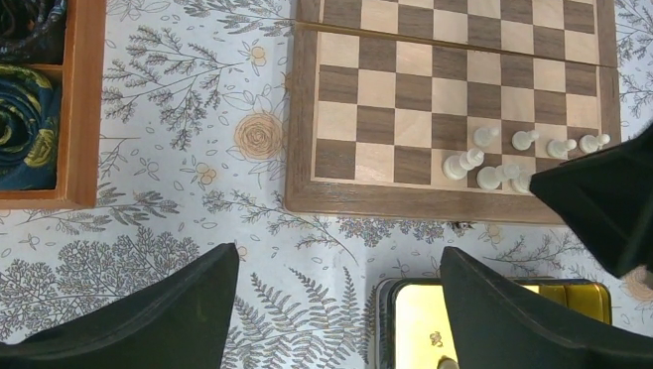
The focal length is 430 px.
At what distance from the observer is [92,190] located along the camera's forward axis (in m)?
0.321

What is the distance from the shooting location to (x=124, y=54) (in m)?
0.348

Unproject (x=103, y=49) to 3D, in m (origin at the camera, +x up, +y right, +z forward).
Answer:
(0.106, -0.175, 0.346)

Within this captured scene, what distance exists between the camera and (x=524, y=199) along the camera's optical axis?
0.343 metres

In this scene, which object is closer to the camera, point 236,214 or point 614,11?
point 236,214

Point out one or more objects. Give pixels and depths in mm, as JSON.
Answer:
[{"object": "yellow tin", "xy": [411, 356], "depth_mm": 331}]

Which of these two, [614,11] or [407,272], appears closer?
[407,272]

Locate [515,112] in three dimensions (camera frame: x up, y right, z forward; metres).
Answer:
(0.061, 0.160, 0.354)

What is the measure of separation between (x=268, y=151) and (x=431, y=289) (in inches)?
6.81

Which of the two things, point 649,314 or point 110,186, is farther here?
point 649,314

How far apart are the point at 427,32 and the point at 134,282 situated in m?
0.303

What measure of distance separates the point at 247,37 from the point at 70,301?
0.802 feet

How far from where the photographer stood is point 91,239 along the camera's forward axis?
32.2 cm

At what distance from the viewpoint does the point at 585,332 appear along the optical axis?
72mm

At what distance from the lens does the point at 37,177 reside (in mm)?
271

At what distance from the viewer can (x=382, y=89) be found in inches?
13.45

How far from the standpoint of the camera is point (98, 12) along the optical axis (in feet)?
1.102

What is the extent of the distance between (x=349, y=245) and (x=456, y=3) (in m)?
0.224
